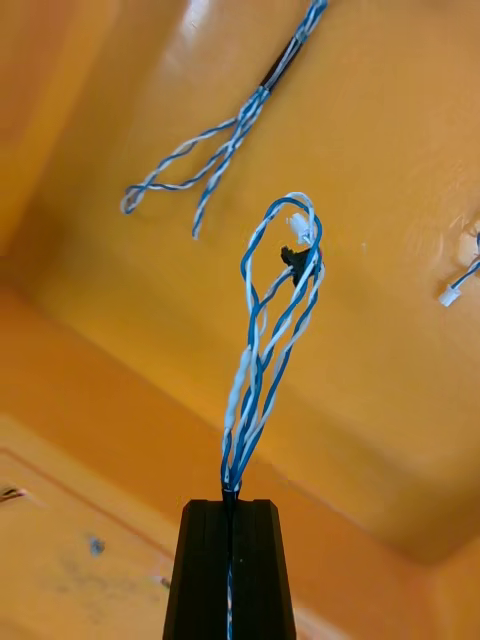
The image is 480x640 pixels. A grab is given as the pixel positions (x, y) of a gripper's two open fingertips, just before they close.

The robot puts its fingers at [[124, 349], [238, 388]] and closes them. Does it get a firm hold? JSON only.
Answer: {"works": false, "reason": "finger_hits_object"}

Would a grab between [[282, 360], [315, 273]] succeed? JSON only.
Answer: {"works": false, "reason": "too_narrow"}

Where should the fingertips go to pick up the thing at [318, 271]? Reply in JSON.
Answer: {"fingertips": [[249, 309], [347, 328]]}

